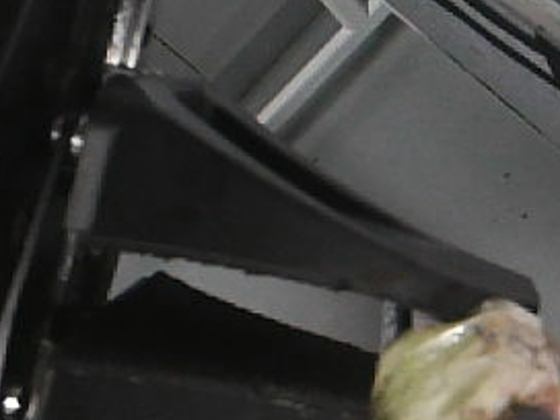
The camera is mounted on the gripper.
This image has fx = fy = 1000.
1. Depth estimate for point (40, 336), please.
15.8 centimeters
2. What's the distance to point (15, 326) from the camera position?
15.7 centimeters
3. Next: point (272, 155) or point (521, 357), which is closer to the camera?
Point (521, 357)
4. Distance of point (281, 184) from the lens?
14.8 centimeters
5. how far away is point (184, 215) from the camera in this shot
14.8 centimeters
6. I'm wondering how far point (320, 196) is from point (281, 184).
0.7 centimeters
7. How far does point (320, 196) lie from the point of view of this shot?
15.1 centimeters
